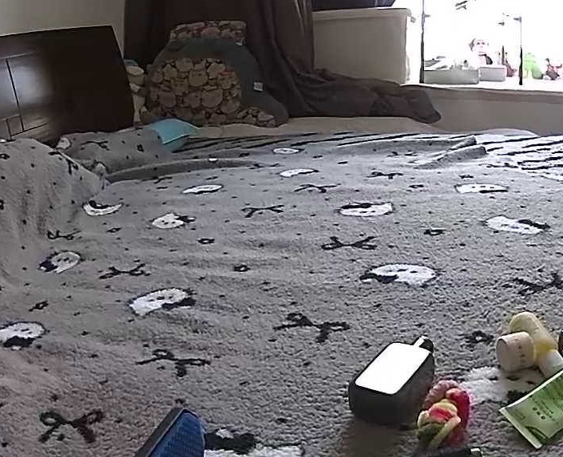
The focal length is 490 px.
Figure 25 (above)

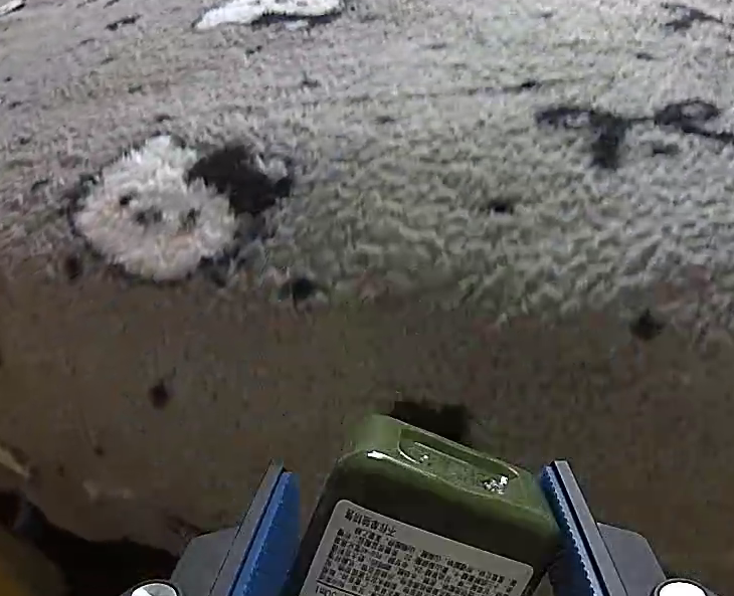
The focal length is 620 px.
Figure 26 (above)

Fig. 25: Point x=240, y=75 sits 1.81 m from the camera.
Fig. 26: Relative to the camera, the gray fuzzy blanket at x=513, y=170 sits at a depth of 0.21 m.
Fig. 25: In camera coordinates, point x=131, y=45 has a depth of 1.93 m.
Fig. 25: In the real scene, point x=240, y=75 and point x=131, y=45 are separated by 0.55 m, point to point.
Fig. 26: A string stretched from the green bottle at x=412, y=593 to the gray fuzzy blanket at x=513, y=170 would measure 0.15 m.
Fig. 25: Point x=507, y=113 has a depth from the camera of 1.69 m.
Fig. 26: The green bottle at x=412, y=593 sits 0.10 m from the camera.
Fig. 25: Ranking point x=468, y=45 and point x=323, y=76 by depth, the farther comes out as point x=468, y=45.
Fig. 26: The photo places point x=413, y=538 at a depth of 0.09 m.
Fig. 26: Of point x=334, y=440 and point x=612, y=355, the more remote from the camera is point x=334, y=440.
